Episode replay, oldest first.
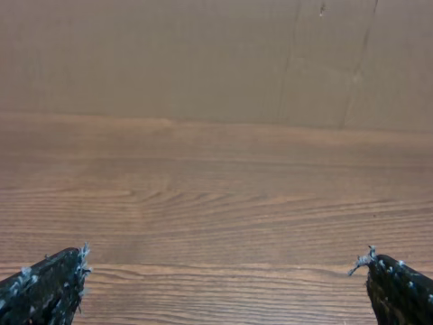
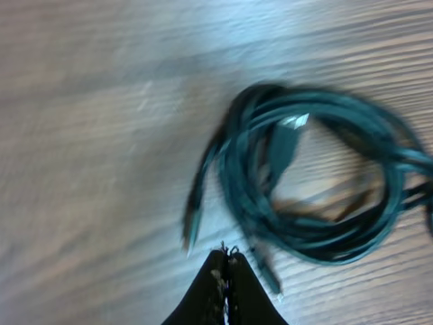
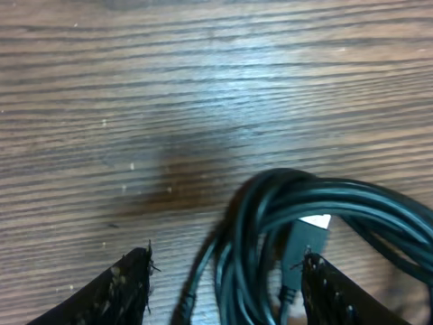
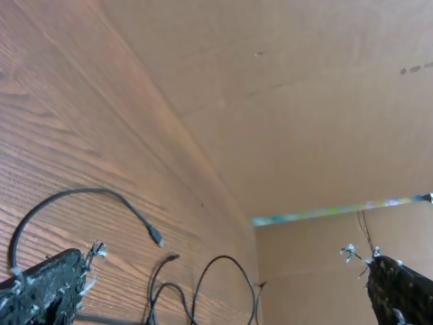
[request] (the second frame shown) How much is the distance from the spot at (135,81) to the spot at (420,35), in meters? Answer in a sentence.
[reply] The distance is about 0.165 metres.
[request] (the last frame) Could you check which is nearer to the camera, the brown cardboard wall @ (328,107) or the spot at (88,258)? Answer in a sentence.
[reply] The spot at (88,258) is in front.
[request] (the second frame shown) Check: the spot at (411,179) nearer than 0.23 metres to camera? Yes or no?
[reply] Yes.
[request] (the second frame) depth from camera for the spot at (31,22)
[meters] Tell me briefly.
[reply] Close to 0.158 metres.
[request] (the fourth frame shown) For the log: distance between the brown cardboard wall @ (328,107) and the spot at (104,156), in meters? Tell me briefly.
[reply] Estimated: 0.537 metres.
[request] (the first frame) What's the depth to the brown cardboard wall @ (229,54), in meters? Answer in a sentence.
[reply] I'd estimate 0.554 metres.
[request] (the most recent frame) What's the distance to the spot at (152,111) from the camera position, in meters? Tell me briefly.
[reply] About 0.588 metres.
